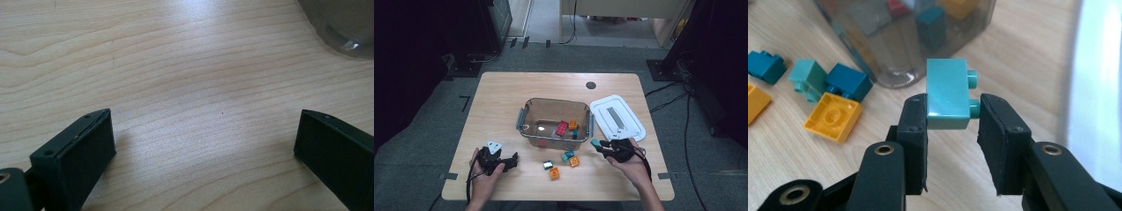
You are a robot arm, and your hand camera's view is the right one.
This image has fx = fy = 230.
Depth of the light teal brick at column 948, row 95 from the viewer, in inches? Around 4.0 inches
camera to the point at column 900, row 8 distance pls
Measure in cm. Around 11.1 centimetres
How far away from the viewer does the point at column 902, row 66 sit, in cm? Around 15.9 centimetres
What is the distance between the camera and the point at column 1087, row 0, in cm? Around 20.0 centimetres
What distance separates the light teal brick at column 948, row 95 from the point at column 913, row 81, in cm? Around 8.7 centimetres
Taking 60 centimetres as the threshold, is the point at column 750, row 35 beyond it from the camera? Nope
